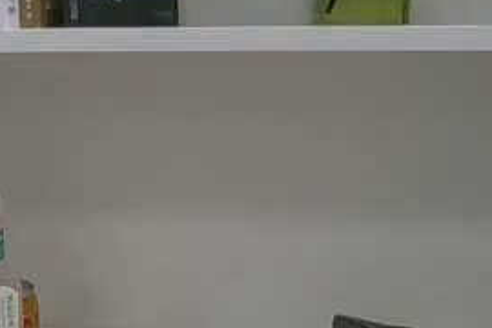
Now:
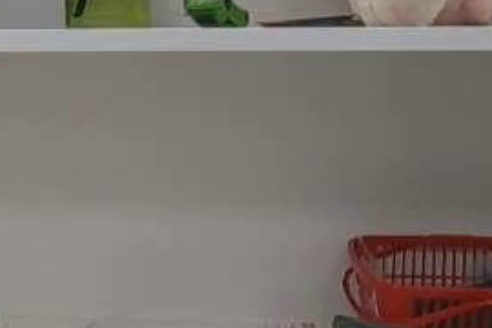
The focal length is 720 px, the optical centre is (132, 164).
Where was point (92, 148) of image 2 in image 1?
[324, 154]
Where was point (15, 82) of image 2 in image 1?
[243, 84]
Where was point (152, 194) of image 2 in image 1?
[388, 203]
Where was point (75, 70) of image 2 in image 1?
[311, 70]
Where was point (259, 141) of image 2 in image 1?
out of view
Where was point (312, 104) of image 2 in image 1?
out of view
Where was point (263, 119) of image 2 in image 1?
out of view
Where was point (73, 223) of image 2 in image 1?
[300, 234]
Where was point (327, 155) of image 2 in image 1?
out of view
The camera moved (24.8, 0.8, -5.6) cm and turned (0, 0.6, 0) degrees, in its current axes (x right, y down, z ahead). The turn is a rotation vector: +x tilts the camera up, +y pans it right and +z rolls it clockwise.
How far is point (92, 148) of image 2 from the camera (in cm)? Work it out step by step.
Match in image 1: (324, 154)
Lens distortion: small
Corrected for the turn = (324, 154) rotated by (0, -0.6, 0) degrees = (316, 154)
Parallax in x = 316 - 92 = 224 px
Pixels from centre = 316 - 132 = 184 px
Depth = (focal length × move right - pixels from centre × move ahead) / parallax = (720 × 24.8 - 184 × (-5.6)) / 224 = (17856 - (-1030.4)) / 224 = 18886.4 / 224 = 84.3 cm
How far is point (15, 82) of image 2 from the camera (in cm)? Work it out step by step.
Match in image 1: (243, 84)
Lens distortion: small
Corrected for the turn = (243, 84) rotated by (0, -0.6, 0) degrees = (235, 84)
Parallax in x = 235 - 15 = 220 px
Pixels from centre = 235 - 132 = 103 px
Depth = (focal length × move right - pixels from centre × move ahead) / parallax = (720 × 24.8 - 103 × (-5.6)) / 220 = (17856 - (-576.8)) / 220 = 18432.8 / 220 = 83.8 cm
